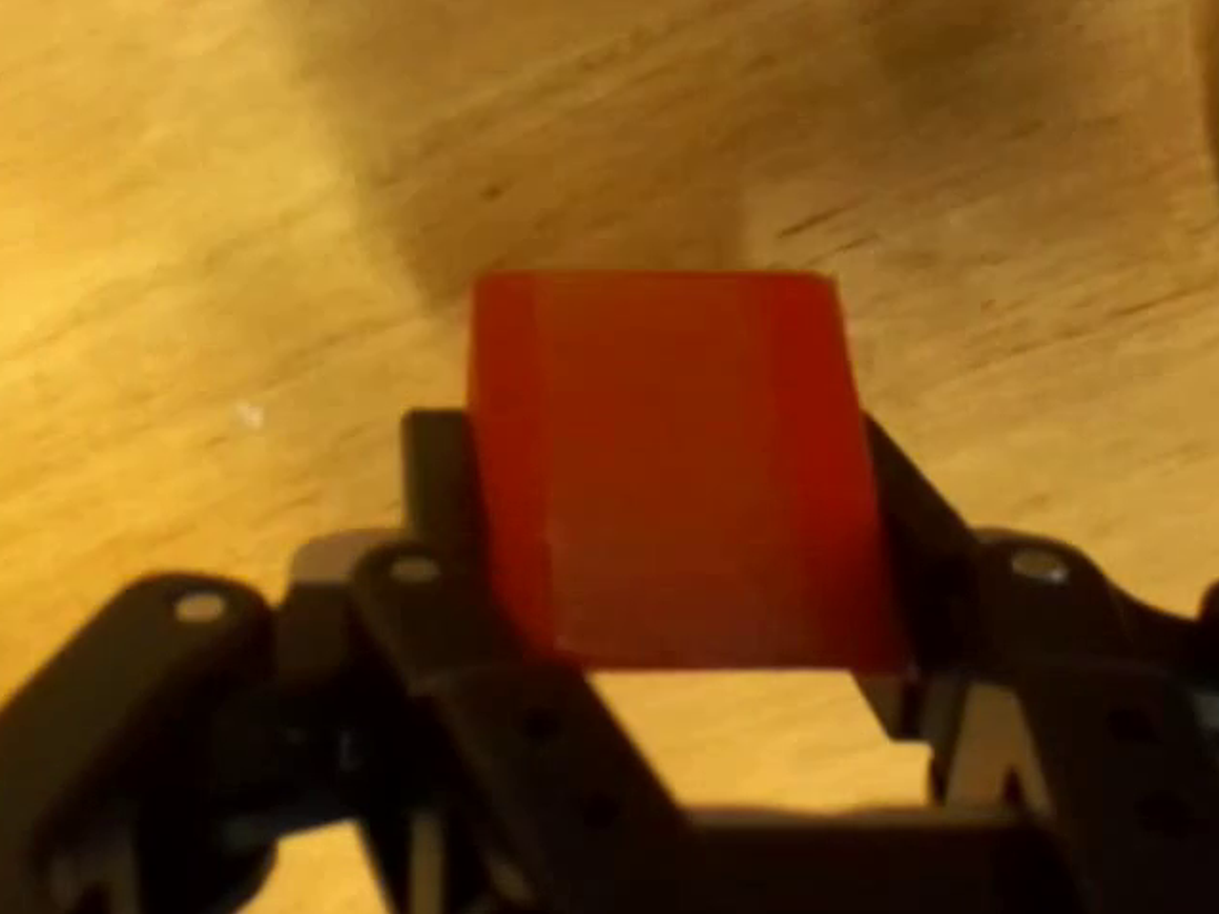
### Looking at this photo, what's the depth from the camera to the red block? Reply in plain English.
The red block sits 0.147 meters from the camera.

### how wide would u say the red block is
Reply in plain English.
The red block measures 0.042 meters across.

